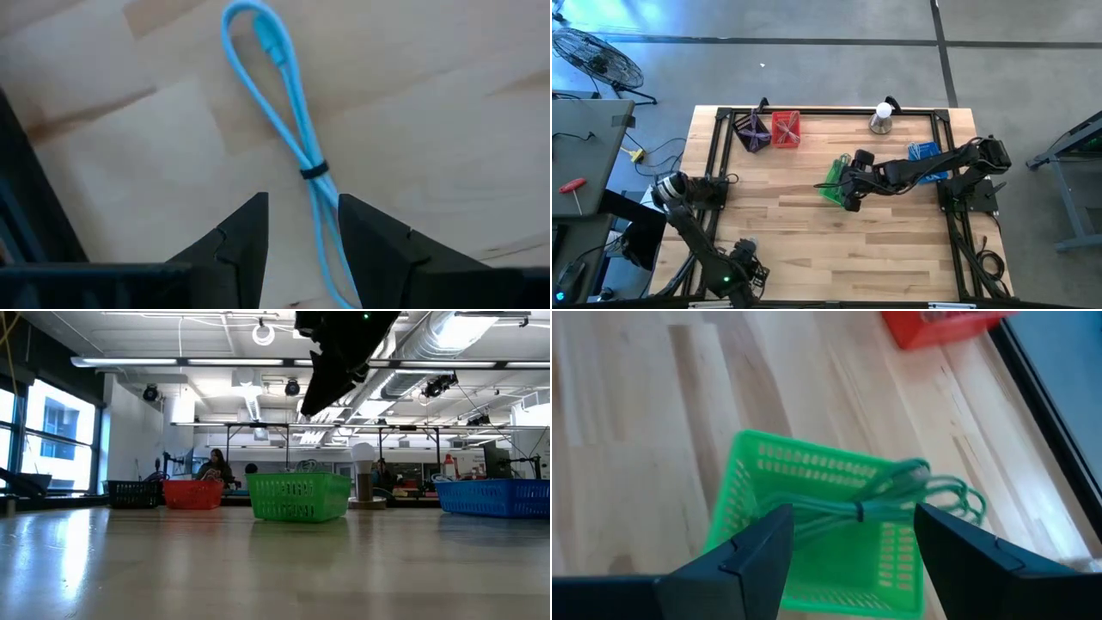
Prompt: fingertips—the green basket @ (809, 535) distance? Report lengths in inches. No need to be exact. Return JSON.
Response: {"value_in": 4}

